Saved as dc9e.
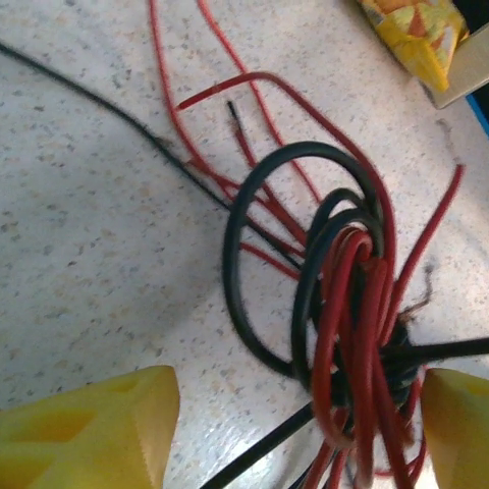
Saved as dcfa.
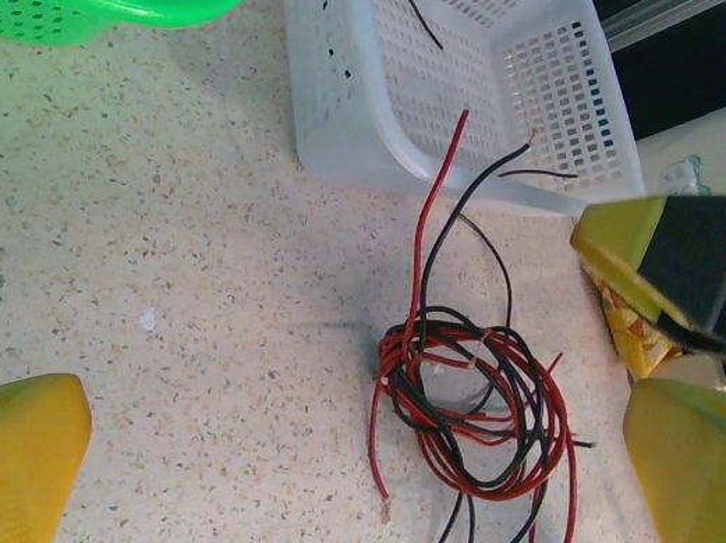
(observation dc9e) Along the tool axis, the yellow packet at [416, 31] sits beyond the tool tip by 11.8 inches.
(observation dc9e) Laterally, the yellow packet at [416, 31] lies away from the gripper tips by 3.7 inches to the right.
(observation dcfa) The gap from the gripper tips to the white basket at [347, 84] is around 7.5 inches.
